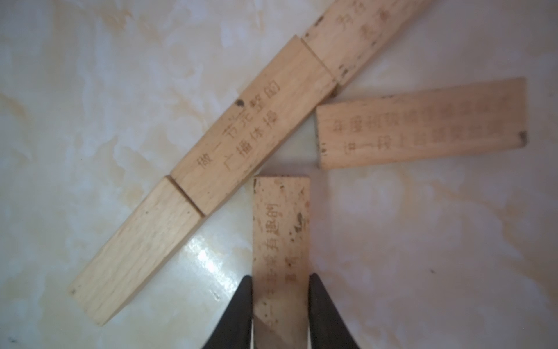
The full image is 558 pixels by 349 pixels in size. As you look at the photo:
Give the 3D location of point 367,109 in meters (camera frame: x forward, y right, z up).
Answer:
(0.076, 0.035, 0.024)

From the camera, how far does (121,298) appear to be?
9.3 centimetres

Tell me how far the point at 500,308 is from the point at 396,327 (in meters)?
0.047

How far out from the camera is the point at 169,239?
8.8 centimetres

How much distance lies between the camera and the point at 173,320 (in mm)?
105

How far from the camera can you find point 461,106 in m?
0.073

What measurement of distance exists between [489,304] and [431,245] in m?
0.037

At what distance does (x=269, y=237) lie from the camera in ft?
0.270

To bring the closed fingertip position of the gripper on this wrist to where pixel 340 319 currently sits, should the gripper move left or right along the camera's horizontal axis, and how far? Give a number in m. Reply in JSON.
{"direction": "right", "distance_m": 0.021}

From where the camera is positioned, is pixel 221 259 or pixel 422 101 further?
pixel 221 259

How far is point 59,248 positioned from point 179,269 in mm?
72

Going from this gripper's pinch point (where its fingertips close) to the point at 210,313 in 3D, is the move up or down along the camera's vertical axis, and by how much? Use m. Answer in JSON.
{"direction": "down", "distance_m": 0.017}

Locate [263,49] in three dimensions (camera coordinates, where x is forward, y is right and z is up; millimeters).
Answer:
(92, -6, 55)

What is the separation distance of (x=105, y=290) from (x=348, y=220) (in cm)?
12.0

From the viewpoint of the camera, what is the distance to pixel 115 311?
0.312 feet

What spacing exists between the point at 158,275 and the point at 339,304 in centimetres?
9.5

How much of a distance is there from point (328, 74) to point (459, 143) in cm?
5.6

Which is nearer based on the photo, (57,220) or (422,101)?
(422,101)

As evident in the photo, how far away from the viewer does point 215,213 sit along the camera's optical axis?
9.9cm

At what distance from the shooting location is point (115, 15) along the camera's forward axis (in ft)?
0.317

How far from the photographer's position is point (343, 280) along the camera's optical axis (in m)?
0.096

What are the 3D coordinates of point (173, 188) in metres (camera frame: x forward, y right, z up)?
(0.087, -0.046, -0.005)

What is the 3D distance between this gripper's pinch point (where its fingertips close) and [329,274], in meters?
0.026

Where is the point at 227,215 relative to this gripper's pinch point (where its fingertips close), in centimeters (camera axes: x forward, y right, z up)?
(0.4, -2.5, 3.2)

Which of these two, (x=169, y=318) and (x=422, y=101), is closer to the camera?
(x=422, y=101)
